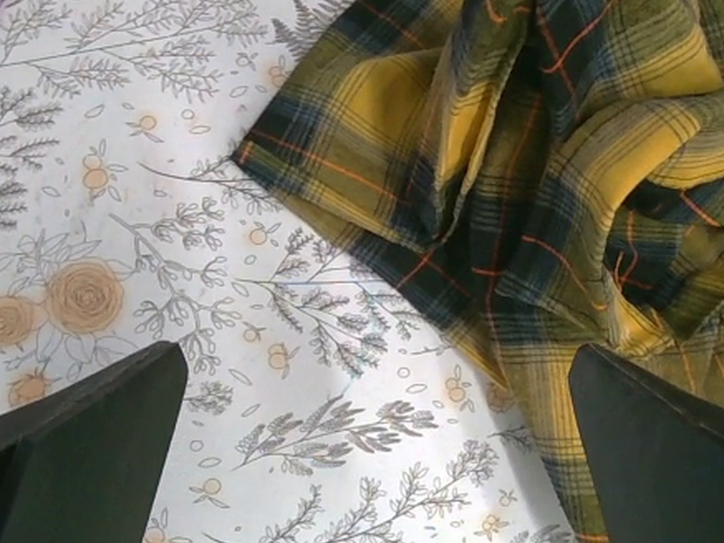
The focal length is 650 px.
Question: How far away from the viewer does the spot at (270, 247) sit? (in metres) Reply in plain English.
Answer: The range from the camera to the spot at (270, 247) is 0.361 metres.

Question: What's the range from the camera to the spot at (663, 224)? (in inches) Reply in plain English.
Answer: The z-distance from the camera to the spot at (663, 224) is 11.9 inches.

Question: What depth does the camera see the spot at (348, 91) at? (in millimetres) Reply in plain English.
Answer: The estimated depth of the spot at (348, 91) from the camera is 346 millimetres.

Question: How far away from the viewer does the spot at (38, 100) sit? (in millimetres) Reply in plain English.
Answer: The spot at (38, 100) sits 363 millimetres from the camera.

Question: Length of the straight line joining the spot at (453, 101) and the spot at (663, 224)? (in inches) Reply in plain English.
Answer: From the spot at (453, 101) to the spot at (663, 224) it is 4.9 inches.

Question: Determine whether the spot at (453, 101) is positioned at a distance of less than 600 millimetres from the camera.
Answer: yep

